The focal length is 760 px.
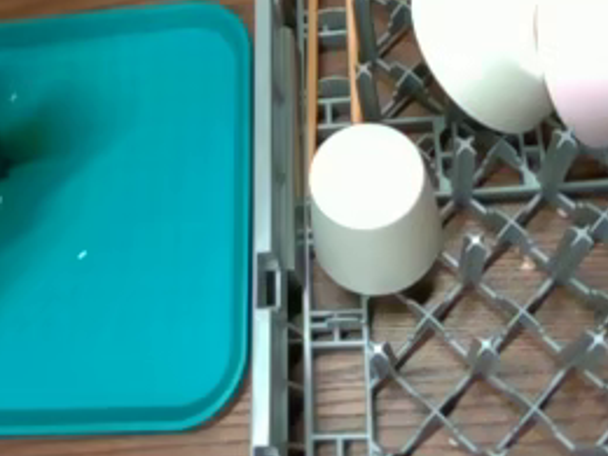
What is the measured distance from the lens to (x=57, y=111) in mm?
559

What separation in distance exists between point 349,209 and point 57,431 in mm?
246

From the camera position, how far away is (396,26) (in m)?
0.514

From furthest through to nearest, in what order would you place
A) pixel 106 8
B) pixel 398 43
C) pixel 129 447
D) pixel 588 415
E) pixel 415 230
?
pixel 106 8 > pixel 398 43 > pixel 129 447 > pixel 588 415 > pixel 415 230

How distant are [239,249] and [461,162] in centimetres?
16.3

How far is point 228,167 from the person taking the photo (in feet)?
1.713

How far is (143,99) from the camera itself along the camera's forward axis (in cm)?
55.0

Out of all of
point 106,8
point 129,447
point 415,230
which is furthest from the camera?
point 106,8

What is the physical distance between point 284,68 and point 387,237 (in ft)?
0.462

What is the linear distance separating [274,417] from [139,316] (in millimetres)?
158

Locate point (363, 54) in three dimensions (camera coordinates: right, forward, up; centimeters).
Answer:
(4.1, 51.5, 11.9)

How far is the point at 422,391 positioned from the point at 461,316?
5.0 cm

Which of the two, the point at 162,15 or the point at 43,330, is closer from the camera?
the point at 43,330

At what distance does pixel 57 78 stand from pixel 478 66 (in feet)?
1.073

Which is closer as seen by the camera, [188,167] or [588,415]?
[588,415]

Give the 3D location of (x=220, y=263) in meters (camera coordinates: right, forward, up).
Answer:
(-0.055, 0.503, -0.022)

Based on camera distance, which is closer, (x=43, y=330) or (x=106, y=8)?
(x=43, y=330)

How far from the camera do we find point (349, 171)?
37.3 centimetres

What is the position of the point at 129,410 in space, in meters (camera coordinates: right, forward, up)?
(-0.109, 0.484, -0.113)

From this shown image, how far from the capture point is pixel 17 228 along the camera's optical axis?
53.5 cm

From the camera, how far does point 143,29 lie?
56.6cm

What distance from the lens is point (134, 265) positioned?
20.20 inches

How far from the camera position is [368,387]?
0.450m
